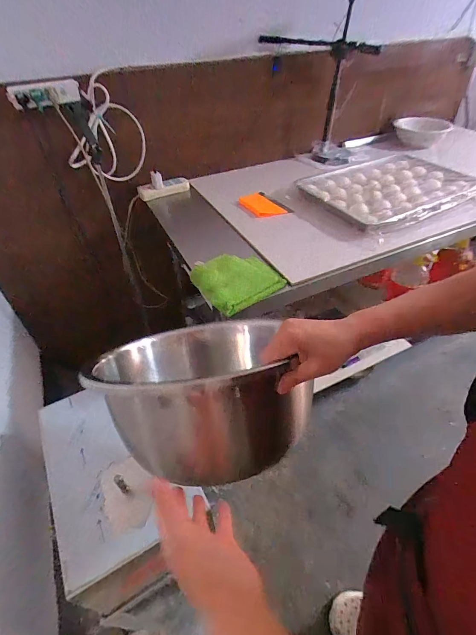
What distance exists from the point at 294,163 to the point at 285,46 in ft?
1.342

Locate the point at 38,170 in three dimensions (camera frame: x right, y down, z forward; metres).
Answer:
(-0.700, -0.516, 1.154)

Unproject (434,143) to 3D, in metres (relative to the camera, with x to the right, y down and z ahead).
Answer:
(0.972, -0.859, 1.623)

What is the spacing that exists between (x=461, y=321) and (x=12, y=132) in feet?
4.385

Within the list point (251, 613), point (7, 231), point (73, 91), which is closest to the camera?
point (251, 613)

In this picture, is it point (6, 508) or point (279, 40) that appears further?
point (279, 40)

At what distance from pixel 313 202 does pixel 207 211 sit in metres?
0.506

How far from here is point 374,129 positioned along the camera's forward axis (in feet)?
6.915

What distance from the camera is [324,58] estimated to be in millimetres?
1311

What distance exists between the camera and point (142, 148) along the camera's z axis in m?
1.233

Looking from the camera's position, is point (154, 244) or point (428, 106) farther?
point (428, 106)

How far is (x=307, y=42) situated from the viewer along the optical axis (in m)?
1.176

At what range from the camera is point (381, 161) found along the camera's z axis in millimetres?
1438

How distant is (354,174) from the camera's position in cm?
136.1

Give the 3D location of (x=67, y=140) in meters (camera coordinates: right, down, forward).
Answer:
(-0.560, -0.581, 1.078)

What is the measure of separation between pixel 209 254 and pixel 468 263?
1.332 metres

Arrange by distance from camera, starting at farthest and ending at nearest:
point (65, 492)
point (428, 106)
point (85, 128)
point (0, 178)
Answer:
point (428, 106)
point (0, 178)
point (85, 128)
point (65, 492)

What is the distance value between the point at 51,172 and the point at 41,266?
0.445 meters

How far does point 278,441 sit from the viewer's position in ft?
1.551

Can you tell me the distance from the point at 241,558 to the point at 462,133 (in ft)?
7.187

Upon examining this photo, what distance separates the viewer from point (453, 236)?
1.085m

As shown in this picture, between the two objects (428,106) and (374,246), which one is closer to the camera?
(374,246)

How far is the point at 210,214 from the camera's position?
1.468 metres
